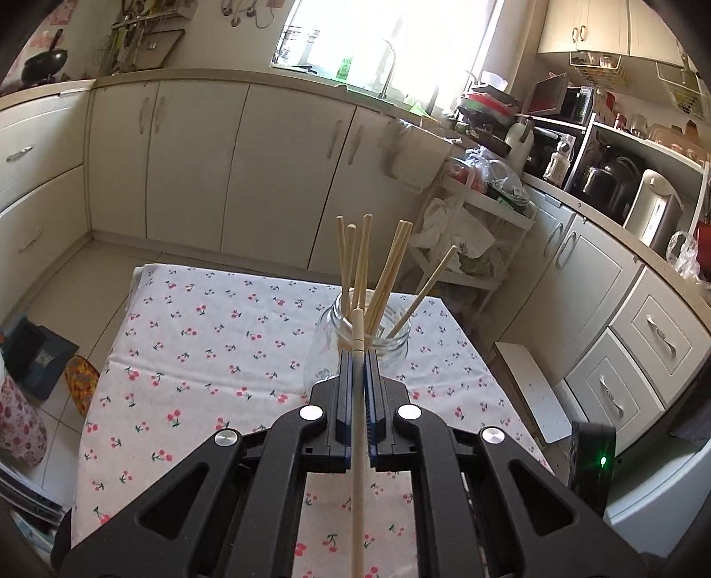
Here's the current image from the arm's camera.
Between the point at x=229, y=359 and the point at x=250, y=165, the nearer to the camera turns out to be the point at x=229, y=359.
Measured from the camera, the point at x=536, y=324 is 83.5 cm away.
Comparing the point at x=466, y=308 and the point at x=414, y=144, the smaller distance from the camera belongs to the point at x=414, y=144.
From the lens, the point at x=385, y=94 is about 109.2 cm away.
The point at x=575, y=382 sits 61.7 cm from the camera.
